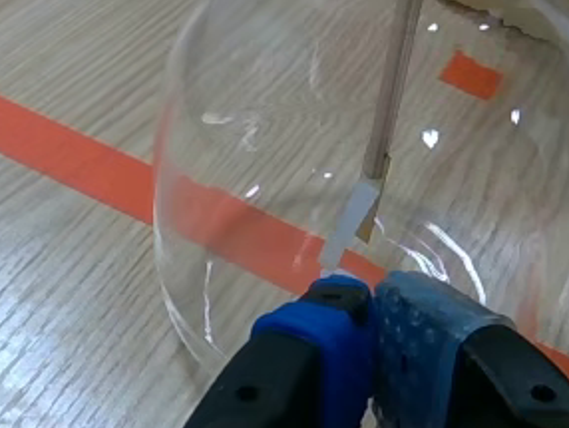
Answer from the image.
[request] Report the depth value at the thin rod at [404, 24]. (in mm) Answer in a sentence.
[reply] The thin rod at [404, 24] has a depth from the camera of 125 millimetres.
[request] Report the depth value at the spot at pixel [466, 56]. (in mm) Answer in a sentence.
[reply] The spot at pixel [466, 56] has a depth from the camera of 135 millimetres.
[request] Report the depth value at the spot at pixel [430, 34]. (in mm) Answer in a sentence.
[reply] The spot at pixel [430, 34] has a depth from the camera of 129 millimetres.
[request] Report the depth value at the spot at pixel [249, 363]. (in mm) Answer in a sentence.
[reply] The spot at pixel [249, 363] has a depth from the camera of 96 millimetres.
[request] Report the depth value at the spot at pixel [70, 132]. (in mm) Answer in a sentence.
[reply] The spot at pixel [70, 132] has a depth from the camera of 242 millimetres.
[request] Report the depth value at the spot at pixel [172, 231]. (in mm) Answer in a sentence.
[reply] The spot at pixel [172, 231] has a depth from the camera of 214 millimetres.
